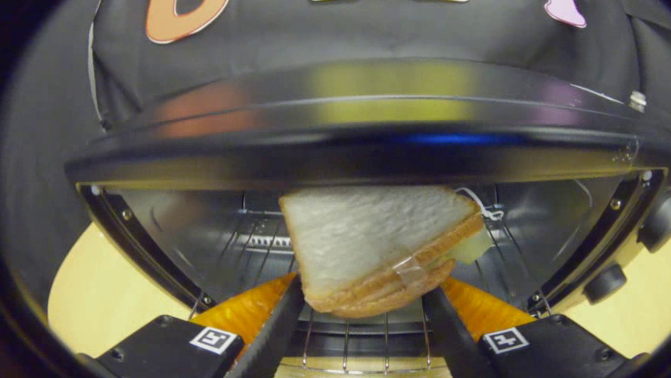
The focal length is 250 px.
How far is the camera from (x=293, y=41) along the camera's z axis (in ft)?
1.35

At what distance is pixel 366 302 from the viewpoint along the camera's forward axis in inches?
3.99

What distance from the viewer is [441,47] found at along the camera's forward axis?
15.18 inches

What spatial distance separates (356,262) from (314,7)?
524mm

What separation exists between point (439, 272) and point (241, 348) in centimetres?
9.7

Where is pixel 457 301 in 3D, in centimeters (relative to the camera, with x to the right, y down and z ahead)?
(5.8, 6.5, 10.2)

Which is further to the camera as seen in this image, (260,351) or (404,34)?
(404,34)

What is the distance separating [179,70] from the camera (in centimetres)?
43.8

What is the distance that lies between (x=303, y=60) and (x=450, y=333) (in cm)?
51.4

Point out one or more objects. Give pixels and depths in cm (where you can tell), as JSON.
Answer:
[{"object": "wire rack", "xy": [359, 351]}, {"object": "small square black-and-white coded marker", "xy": [215, 340], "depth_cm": 6.7}]

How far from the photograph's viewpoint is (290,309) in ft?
0.39

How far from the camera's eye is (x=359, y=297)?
0.328 ft

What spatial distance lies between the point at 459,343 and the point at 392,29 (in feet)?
1.74

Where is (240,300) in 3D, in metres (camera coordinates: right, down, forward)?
(-0.051, 0.066, 0.111)

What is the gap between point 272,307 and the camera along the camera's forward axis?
0.359 feet

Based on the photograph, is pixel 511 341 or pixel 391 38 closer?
pixel 511 341

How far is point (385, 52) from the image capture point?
16.04 inches

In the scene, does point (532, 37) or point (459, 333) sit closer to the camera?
point (459, 333)
